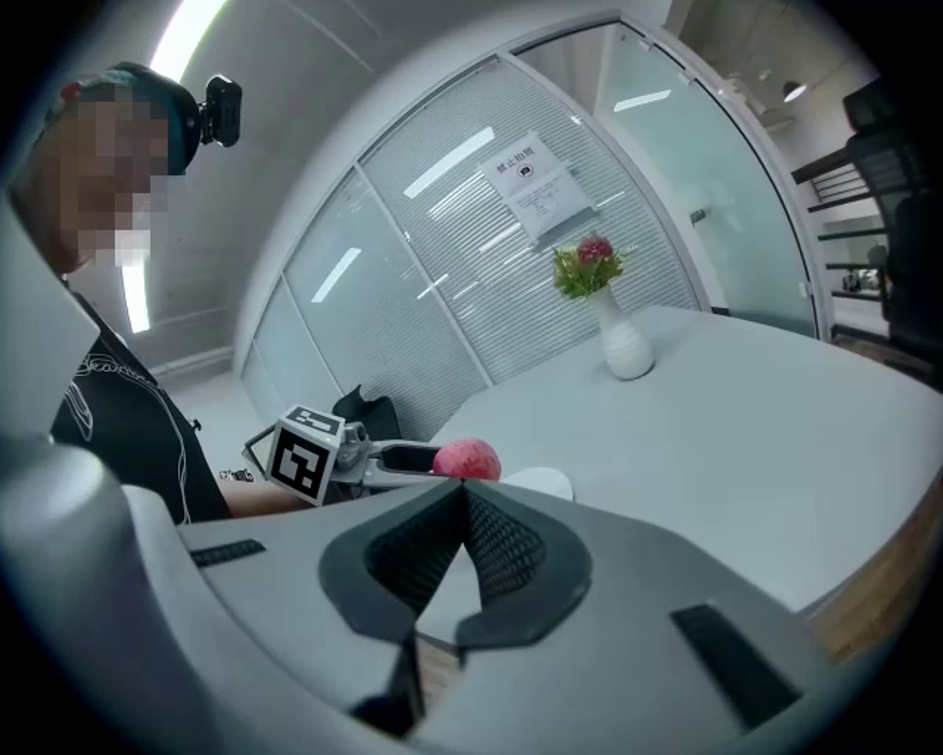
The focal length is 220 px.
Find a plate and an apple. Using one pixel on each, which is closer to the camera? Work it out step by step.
Plate: pixel (547, 481), depth ~ 30.4 cm
Apple: pixel (464, 459), depth ~ 22.3 cm
Comparison: 22.3 < 30.4
Answer: apple
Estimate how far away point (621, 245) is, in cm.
79.0
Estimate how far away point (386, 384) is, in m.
1.424
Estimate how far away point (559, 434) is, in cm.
41.9
